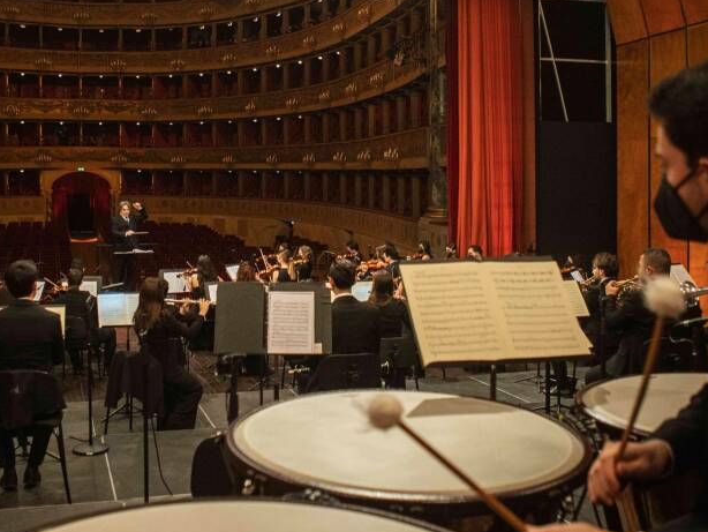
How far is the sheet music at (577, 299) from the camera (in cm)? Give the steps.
Endpoints: (569, 279), (583, 318)
Real size ≈ 35.7 cm
Size in the image = sqrt((583 - 569)^2 + (318 - 279)^2) = 41 px
Focal length ≈ 750 px
Depth = focal length * real size / size in the image = 750 * 35.7 / 41 = 653.0 cm
